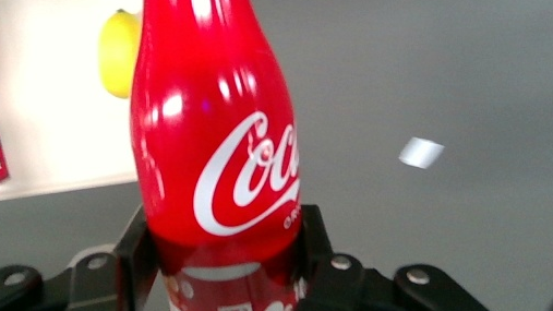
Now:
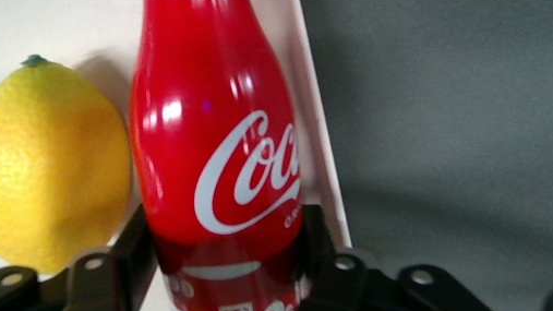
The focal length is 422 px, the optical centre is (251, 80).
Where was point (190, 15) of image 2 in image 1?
moved
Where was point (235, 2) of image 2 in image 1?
moved
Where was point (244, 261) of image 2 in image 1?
moved
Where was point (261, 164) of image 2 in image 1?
moved
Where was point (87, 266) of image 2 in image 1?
on the gripper
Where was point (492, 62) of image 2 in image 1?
[289, 15]
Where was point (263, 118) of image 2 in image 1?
moved
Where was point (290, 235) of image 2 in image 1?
moved
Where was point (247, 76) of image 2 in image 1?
moved
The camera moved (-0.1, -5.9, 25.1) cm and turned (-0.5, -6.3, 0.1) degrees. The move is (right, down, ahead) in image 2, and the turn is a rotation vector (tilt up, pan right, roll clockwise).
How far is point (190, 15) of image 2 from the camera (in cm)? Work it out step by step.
Same point in image 1: it moved, so can't triangulate
Estimated depth ≈ 11.2 cm
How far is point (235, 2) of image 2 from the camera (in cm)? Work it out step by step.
Same point in image 1: it moved, so can't triangulate
Estimated depth ≈ 11.6 cm
